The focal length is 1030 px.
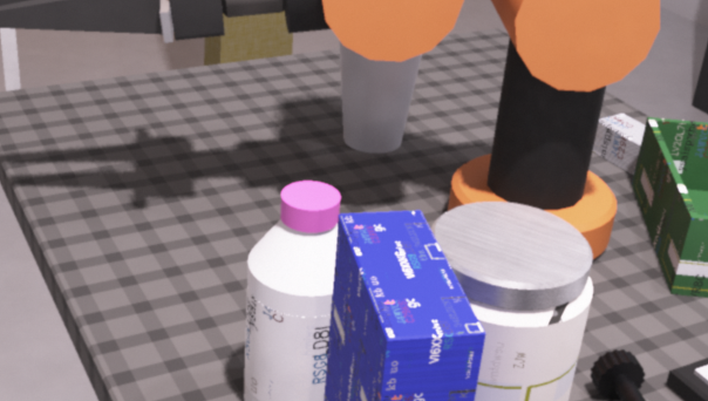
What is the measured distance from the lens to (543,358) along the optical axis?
1.559ft

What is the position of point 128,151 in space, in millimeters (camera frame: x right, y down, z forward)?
(-183, -40, 829)

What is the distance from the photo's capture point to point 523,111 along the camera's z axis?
69.6 cm

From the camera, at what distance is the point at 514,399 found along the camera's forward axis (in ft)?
1.588

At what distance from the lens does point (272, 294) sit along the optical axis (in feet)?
1.699

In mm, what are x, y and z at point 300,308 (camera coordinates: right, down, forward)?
(-27, 55, 517)

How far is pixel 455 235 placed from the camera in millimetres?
489

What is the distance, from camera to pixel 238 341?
2.047 feet

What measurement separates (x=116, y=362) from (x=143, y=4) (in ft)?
0.744

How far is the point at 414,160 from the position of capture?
2.801 ft

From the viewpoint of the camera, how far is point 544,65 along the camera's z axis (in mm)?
653

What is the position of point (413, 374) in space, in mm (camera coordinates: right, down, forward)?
(21, 63, 373)

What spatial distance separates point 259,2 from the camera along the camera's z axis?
67.1 centimetres
